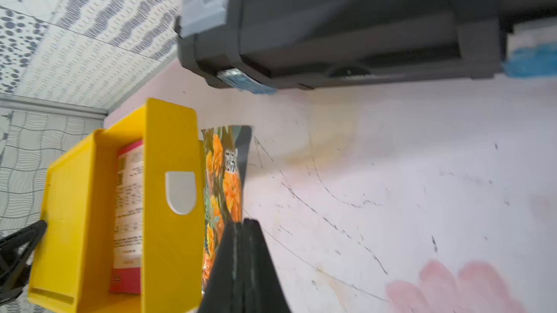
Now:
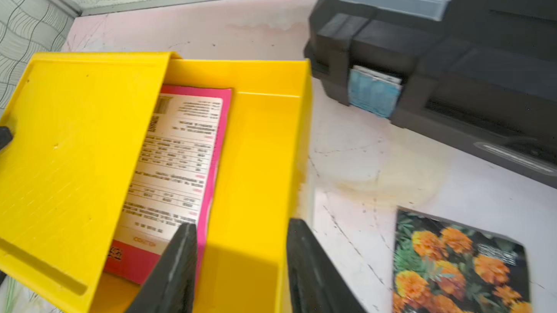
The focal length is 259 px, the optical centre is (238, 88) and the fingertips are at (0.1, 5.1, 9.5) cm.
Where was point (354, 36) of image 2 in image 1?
[195, 58]
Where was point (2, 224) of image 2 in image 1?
[49, 282]
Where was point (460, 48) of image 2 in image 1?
[234, 36]
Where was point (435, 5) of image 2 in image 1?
[221, 13]
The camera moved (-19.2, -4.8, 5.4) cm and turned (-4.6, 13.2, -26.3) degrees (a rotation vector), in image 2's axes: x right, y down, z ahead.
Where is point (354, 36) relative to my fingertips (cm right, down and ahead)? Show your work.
Match in image 1: (195, 58)
Lens distortion: small
Corrected for the turn = (195, 58) rotated by (4.6, -13.2, 26.3) degrees = (156, 3)
Shift in x = 156 - 354 = -198 px
Pixels from centre = 156 - 238 = -82 px
Depth = (focal length * move right - pixels from centre * move ahead) / shift = (259 * (-19.2) - (-82) * 5.4) / (-198) = (-4972.8 - (-442.8)) / (-198) = -4530 / (-198) = 22.9 cm
Right of the camera ~ 10.2 cm
Down from the camera ~ -4.3 cm
From the fingertips = (right, down, depth) - fingertips = (10.2, -4.3, 22.9) - (0.1, 5.1, 9.5) = (10.1, -9.4, 13.4) cm
Would the fingertips close on that exact spot? no
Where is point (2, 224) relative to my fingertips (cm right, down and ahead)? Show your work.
Match in image 1: (49, 282)
Lens distortion: small
Corrected for the turn = (49, 282) rotated by (4.6, -13.2, 26.3) degrees = (-134, 160)
Shift in x = -134 - 2 = -136 px
Pixels from centre = -134 - 238 = -372 px
Depth = (focal length * move right - pixels from centre * move ahead) / shift = (259 * (-19.2) - (-372) * 5.4) / (-136) = (-4972.8 - (-2008.8)) / (-136) = -2964 / (-136) = 21.8 cm
Right of the camera ~ -20.0 cm
Down from the camera ~ 10.8 cm
From the fingertips = (right, down, depth) - fingertips = (-20.0, 10.8, 21.8) - (0.1, 5.1, 9.5) = (-20.1, 5.7, 12.3) cm
Would the fingertips close on that exact spot? no
